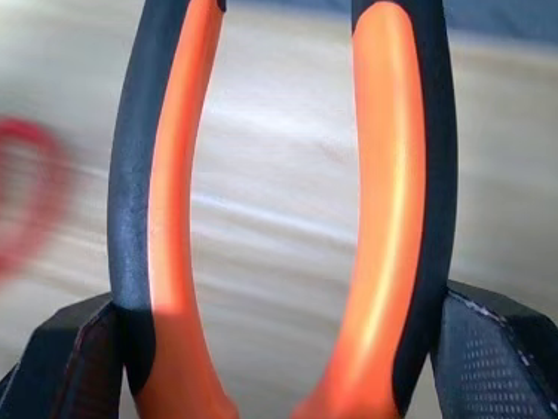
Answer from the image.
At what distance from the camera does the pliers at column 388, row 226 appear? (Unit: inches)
About 3.5 inches.
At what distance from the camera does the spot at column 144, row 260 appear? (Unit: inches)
About 3.4 inches.
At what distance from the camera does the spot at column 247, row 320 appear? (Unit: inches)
About 8.0 inches.
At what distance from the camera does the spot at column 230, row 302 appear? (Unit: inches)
About 8.1 inches.
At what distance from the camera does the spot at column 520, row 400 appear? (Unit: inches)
About 2.8 inches.
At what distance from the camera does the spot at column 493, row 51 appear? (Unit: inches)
About 9.1 inches.
